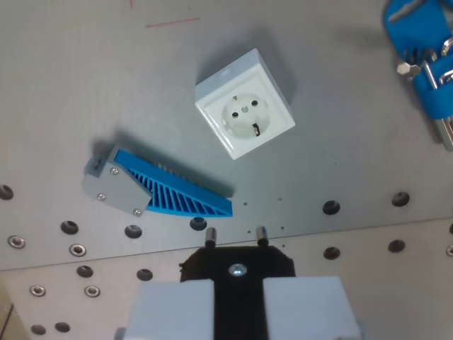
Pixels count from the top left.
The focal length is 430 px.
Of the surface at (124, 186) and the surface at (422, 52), the surface at (124, 186) is higher.
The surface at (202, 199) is 30 mm above the table.
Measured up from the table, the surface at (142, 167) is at 24 mm.
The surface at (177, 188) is 33 mm above the table.
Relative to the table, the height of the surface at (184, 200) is 28 mm.
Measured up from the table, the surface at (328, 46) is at 0 mm.
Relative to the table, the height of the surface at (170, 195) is 32 mm.
